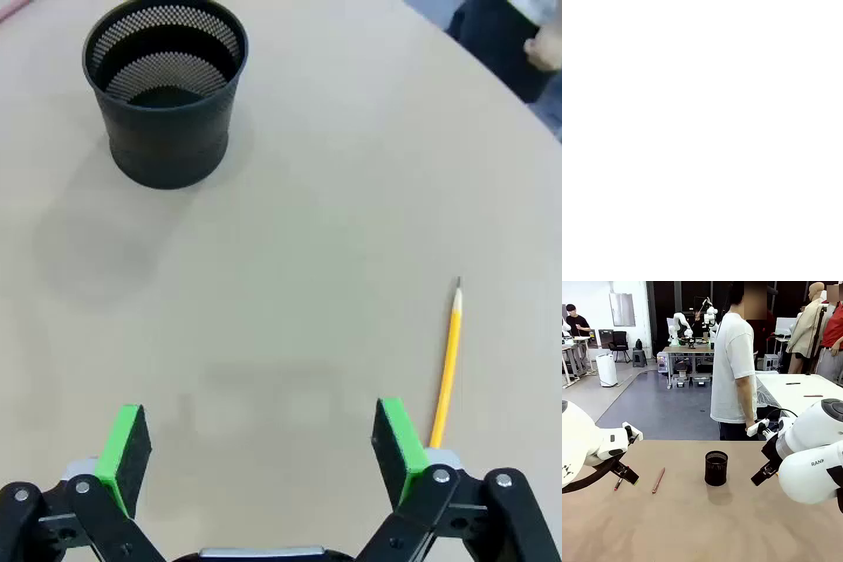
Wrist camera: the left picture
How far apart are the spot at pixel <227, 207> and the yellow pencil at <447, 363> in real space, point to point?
7.5 inches
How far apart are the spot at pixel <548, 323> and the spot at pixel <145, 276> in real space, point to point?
13.0 inches
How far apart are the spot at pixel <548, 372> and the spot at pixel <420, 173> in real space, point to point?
8.1 inches
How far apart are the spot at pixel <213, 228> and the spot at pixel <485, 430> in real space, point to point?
10.0 inches
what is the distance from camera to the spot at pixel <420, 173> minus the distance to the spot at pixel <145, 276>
2.3 inches
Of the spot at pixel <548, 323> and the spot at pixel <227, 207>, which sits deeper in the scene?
the spot at pixel <548, 323>
